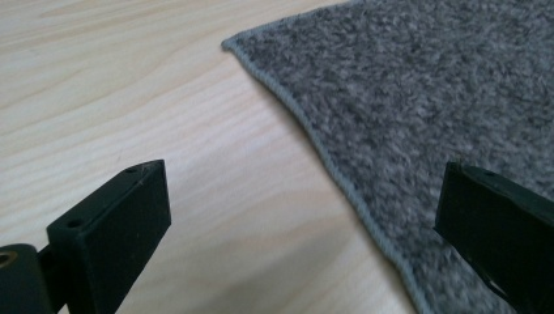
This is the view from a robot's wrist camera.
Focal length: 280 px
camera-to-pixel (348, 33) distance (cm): 18.9
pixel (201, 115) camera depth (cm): 15.0
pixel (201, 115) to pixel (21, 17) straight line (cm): 12.3
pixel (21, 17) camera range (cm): 16.3
